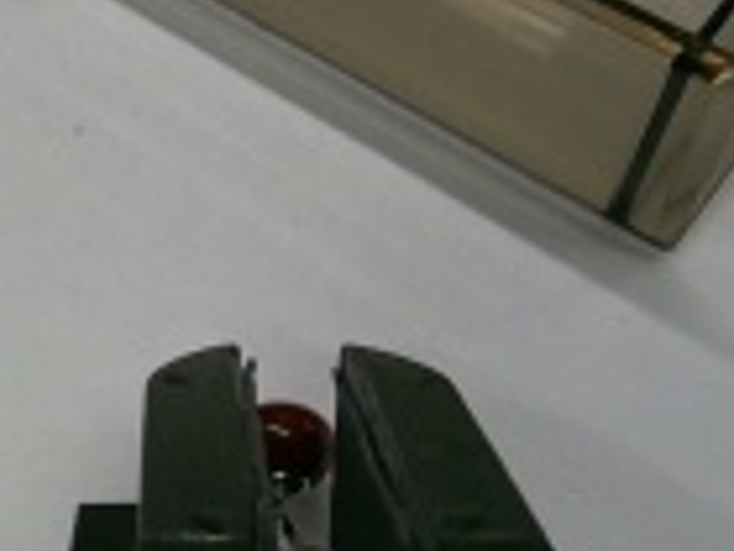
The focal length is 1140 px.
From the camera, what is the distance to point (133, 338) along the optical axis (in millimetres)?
126

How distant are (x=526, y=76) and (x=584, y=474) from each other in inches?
1.67

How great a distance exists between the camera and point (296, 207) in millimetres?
137

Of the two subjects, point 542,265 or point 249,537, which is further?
point 542,265

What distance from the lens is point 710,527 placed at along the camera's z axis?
119mm

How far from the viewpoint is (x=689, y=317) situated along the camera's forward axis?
0.132 metres

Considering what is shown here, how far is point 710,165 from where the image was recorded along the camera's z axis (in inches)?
4.92

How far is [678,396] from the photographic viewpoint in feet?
0.416

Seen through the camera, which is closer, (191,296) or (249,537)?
(249,537)

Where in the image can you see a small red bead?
(290, 438)

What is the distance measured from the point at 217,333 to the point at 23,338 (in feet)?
0.072

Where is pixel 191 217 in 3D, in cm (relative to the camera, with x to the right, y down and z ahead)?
(-2.1, -0.7, 13.6)

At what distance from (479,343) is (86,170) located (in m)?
0.052

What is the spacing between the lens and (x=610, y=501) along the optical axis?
0.393 feet

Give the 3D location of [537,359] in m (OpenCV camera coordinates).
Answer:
(0.018, 0.009, 0.128)

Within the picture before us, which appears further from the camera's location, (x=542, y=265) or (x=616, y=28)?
(x=542, y=265)

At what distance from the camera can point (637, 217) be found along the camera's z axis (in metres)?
0.134
